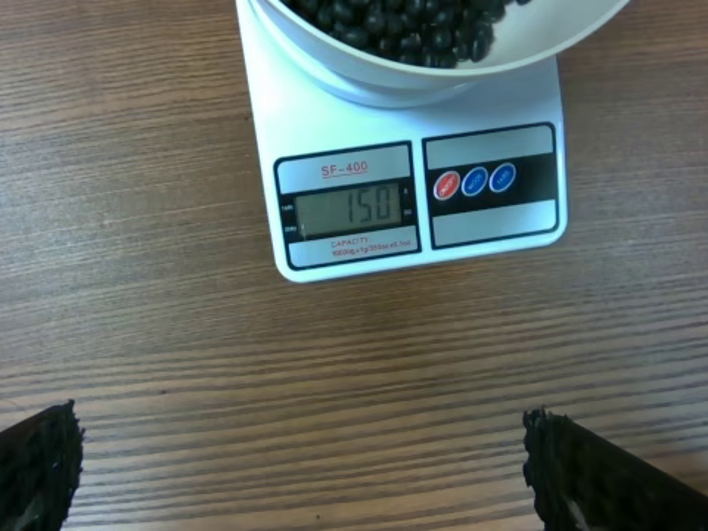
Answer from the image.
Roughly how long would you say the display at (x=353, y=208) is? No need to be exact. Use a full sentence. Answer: In real life, the display at (x=353, y=208) is about 0.05 m long.
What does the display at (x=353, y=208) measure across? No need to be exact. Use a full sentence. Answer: Measured across, the display at (x=353, y=208) comes to 0.02 m.
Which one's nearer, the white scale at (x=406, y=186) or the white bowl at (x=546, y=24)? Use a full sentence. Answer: Between the white scale at (x=406, y=186) and the white bowl at (x=546, y=24), the one closer to the camera is the white bowl.
